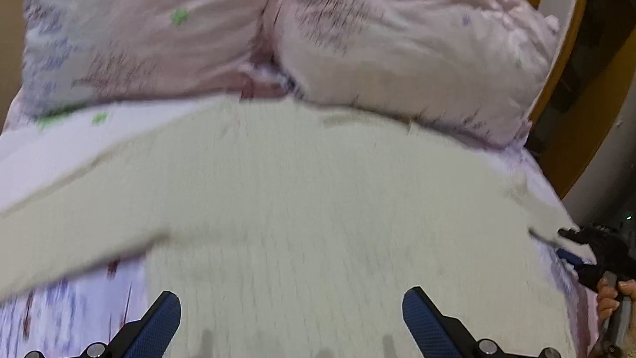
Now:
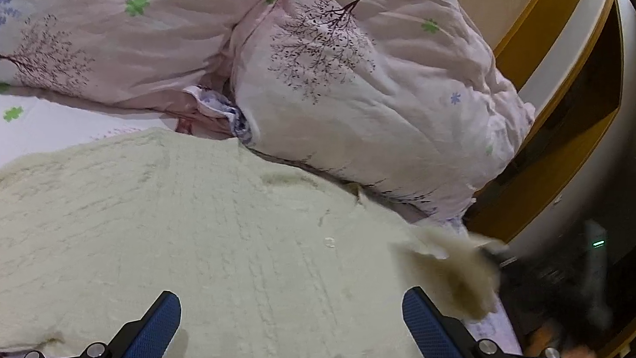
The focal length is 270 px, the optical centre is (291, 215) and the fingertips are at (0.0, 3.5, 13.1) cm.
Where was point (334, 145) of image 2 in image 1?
[372, 84]
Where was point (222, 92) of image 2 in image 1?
[270, 63]
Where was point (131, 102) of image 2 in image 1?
[198, 87]
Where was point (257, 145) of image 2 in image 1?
[310, 96]
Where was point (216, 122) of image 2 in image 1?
[271, 89]
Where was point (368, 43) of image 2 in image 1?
out of view
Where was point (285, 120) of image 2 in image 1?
[326, 71]
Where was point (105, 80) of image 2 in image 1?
[172, 77]
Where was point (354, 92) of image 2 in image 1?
[374, 36]
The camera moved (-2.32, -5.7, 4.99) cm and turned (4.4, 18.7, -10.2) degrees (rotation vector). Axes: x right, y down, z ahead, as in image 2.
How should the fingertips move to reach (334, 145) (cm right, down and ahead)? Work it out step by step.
Match in image 1: (372, 84)
Lens distortion: too large to triangulate
Depth by eye ~ 30.4 cm
Right of the camera ~ 5.0 cm
Down from the camera ~ -8.3 cm
From the fingertips = (right, down, depth) - fingertips = (5.0, -8.3, 30.4) - (0.0, 3.5, 13.1) = (5.0, -11.8, 17.3) cm
Would the fingertips close on that exact spot? no
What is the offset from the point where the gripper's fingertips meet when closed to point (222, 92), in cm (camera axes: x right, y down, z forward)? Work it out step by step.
Match in image 1: (270, 63)
Lens distortion: too large to triangulate
Depth by eye ~ 29.9 cm
Right of the camera ~ -8.5 cm
Down from the camera ~ -15.2 cm
From the fingertips = (right, down, depth) - fingertips = (-8.5, -15.2, 29.9) - (0.0, 3.5, 13.1) = (-8.5, -18.7, 16.8) cm
Would the fingertips close on that exact spot? no
